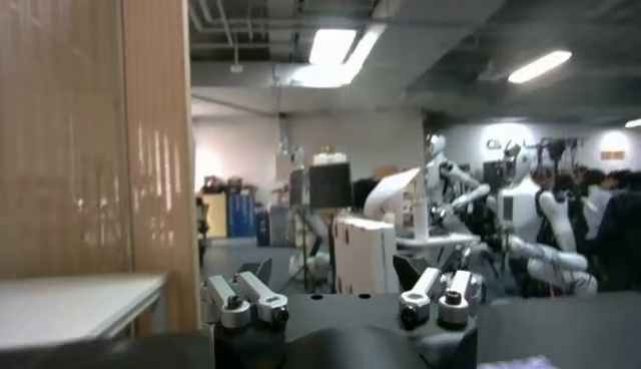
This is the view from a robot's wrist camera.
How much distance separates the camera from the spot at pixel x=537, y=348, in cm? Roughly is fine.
46
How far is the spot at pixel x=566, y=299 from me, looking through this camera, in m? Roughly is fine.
0.63
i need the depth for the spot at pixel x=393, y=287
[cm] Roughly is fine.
139
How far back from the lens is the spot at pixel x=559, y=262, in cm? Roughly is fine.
187
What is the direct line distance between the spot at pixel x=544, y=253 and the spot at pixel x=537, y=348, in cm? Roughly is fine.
178
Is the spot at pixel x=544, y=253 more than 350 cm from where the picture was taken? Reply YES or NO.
NO
